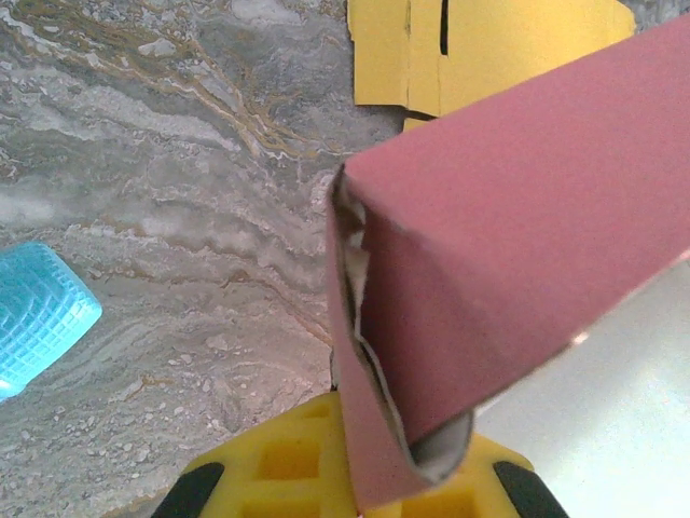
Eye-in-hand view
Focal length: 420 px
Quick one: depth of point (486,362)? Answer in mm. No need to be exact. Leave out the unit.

49

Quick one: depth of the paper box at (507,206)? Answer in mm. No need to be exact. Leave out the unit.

62

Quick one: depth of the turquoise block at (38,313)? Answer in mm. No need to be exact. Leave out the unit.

137

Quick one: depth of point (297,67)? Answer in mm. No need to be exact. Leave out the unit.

235

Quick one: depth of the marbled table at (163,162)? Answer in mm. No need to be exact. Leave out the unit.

198

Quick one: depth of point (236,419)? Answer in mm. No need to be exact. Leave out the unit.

210

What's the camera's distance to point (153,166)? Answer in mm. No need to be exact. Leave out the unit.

196

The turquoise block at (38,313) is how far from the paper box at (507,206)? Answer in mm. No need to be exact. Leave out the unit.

148

